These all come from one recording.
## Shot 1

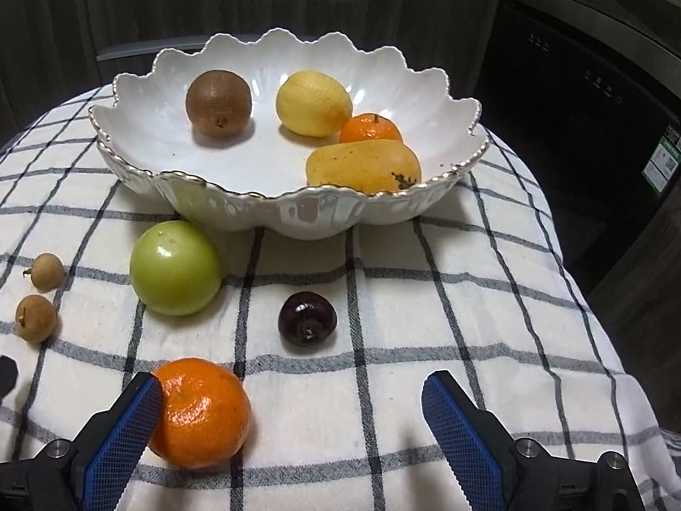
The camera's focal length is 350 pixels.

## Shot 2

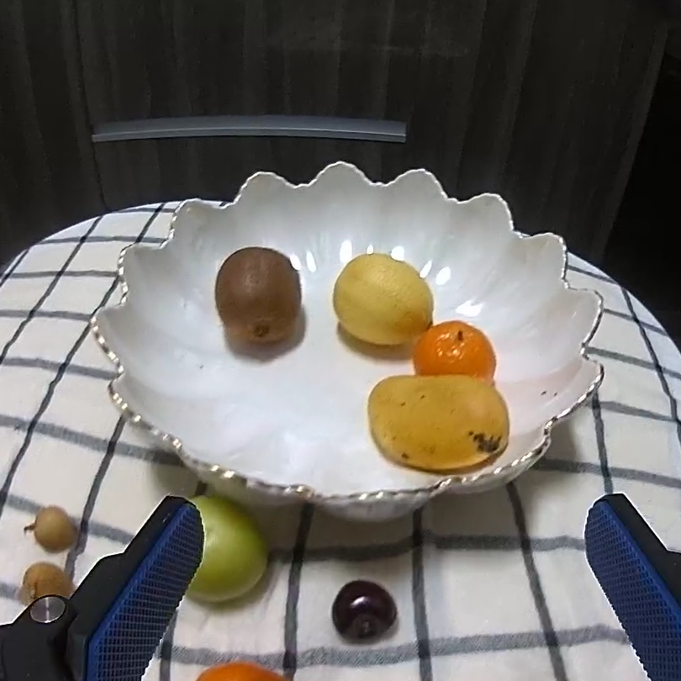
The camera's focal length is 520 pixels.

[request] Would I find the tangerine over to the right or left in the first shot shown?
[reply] Left.
